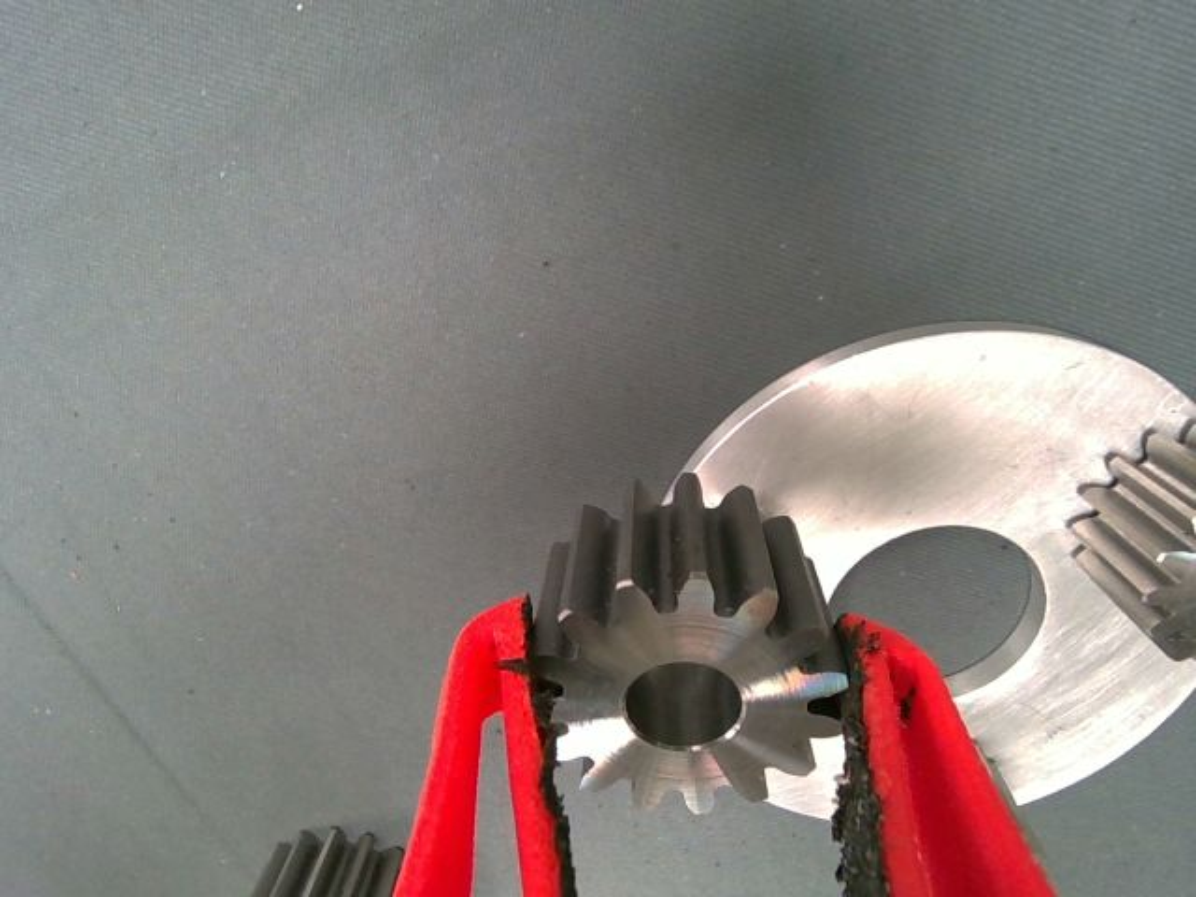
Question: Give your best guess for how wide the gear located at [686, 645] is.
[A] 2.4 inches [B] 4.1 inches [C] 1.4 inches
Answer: C

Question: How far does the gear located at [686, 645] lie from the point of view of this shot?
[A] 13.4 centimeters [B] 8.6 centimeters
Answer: B

